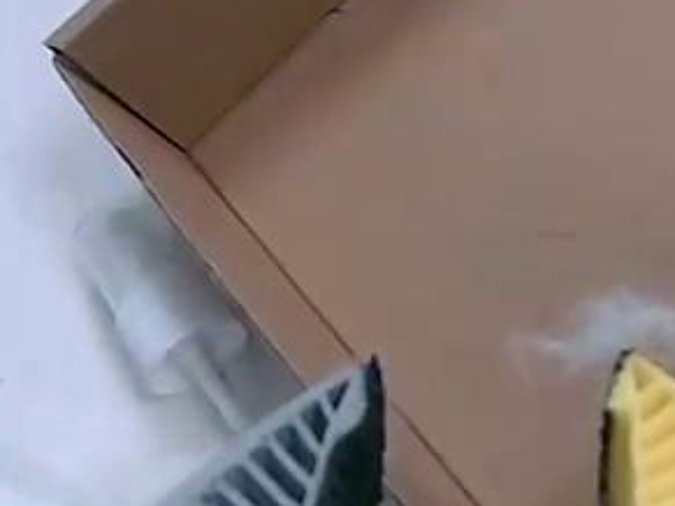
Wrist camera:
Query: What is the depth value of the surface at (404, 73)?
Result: The depth is 10 inches.
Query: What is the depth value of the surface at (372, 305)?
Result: The depth is 9 inches.
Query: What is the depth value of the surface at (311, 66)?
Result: The depth is 10 inches.
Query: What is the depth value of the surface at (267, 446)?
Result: The depth is 4 inches.
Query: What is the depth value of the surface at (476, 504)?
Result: The depth is 8 inches.
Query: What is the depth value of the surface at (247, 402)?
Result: The depth is 9 inches.
